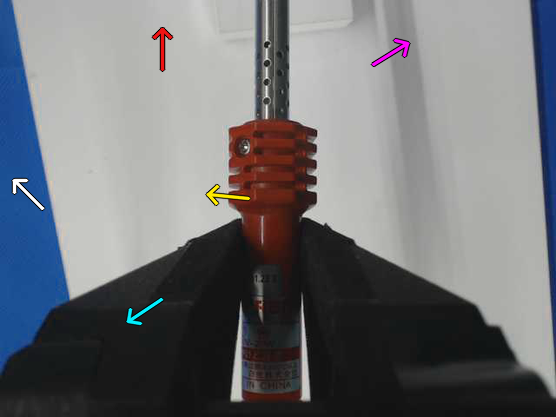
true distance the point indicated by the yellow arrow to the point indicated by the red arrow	73 mm.
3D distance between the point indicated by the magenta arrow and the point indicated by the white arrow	183 mm.
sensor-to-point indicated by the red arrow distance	241 mm.
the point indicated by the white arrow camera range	247 mm.
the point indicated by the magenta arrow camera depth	250 mm.
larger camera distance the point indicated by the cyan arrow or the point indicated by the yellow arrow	The point indicated by the yellow arrow.
